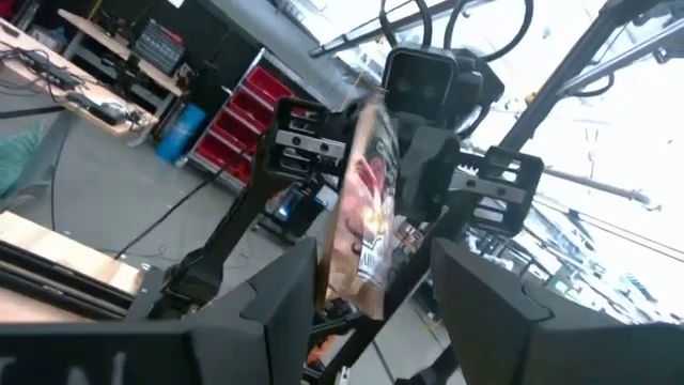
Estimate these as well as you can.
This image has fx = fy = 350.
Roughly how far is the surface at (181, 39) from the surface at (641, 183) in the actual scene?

About 16.5 ft

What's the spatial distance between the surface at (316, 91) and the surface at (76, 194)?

About 10.1 ft

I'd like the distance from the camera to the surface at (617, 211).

About 10.7 ft

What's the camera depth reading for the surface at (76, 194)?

About 8.0 ft

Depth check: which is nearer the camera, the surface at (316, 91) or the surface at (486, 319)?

The surface at (486, 319)

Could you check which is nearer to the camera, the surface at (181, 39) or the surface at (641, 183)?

The surface at (641, 183)

